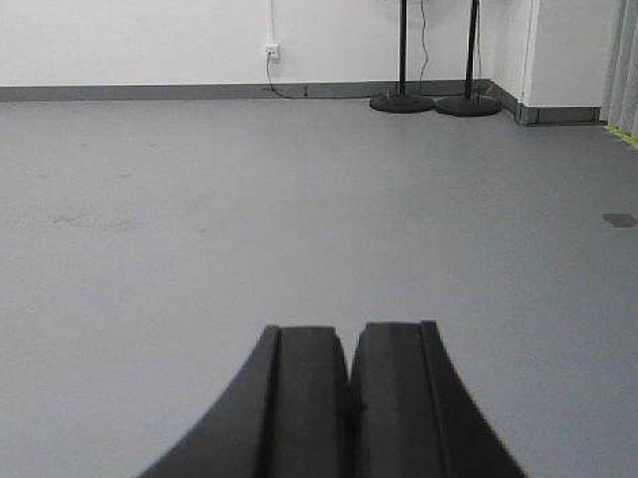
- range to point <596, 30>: 10.7 ft
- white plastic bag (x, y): can't see any white plastic bag
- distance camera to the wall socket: 13.1 ft
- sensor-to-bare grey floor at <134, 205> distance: 8.5 ft
